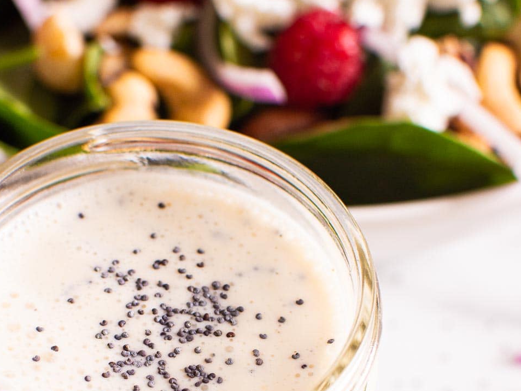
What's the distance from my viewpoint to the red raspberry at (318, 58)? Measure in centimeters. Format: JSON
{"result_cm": 32.8}

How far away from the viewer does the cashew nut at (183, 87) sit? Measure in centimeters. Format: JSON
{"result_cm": 33.2}

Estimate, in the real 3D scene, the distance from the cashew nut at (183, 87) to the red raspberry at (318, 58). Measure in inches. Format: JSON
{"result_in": 1.1}

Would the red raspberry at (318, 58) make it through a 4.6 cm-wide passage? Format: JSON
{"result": true}

